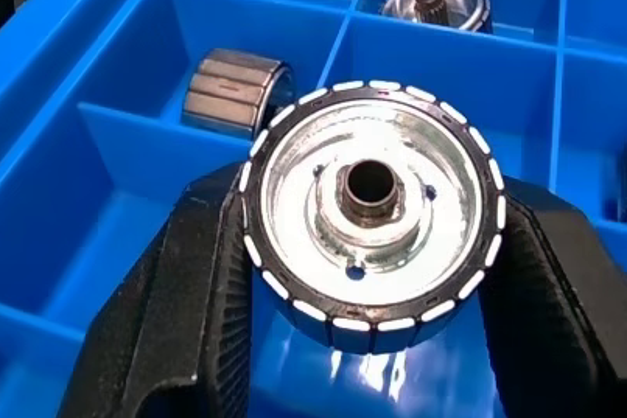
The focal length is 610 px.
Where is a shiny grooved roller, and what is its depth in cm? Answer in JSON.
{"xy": [371, 185], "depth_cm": 8.5}
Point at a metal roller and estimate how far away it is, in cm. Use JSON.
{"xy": [240, 87], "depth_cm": 15.0}
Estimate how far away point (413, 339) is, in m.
0.081
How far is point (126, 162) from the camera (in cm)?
15.1
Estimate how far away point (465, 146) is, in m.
0.086
